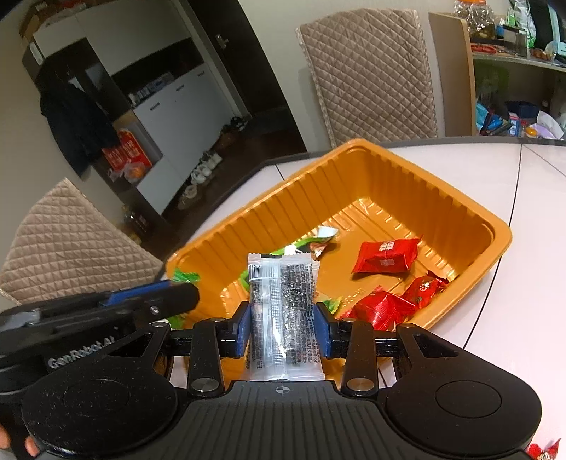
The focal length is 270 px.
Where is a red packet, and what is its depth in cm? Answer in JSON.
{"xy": [396, 256], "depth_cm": 21.7}
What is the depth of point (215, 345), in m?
0.077
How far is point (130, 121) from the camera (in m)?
1.693
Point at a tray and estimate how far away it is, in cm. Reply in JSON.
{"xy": [360, 189], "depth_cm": 31.2}
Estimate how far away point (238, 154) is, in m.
2.333
